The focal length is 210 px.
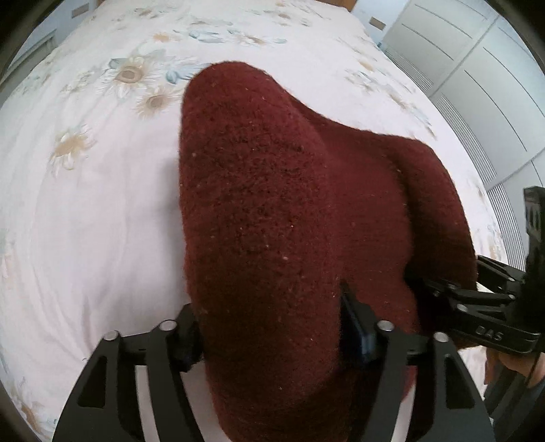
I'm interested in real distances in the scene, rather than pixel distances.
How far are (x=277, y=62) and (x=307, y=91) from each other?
95 mm

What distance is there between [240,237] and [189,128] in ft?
0.197

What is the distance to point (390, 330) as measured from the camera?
66 millimetres

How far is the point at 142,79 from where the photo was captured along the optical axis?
0.179 meters

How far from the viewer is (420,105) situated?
1.457ft

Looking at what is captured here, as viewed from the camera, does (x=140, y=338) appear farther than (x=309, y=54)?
No

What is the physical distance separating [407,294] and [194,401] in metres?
0.178

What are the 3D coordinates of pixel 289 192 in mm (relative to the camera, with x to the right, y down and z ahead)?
(5, -13, 75)

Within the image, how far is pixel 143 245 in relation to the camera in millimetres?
126

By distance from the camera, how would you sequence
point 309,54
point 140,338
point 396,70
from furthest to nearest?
1. point 396,70
2. point 309,54
3. point 140,338

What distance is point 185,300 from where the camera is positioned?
0.404 feet

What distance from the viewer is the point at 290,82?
0.803 ft

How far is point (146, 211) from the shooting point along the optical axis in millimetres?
134

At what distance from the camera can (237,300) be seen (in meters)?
0.067

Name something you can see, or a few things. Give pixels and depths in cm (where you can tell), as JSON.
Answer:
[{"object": "dark red knit garment", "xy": [289, 221], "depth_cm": 7.2}, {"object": "floral bedspread", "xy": [85, 204]}]

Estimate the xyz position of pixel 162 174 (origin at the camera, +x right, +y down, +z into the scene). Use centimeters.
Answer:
(-9.1, -4.4, 14.7)

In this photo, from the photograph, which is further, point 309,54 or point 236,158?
point 309,54

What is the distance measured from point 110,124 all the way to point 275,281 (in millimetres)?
223
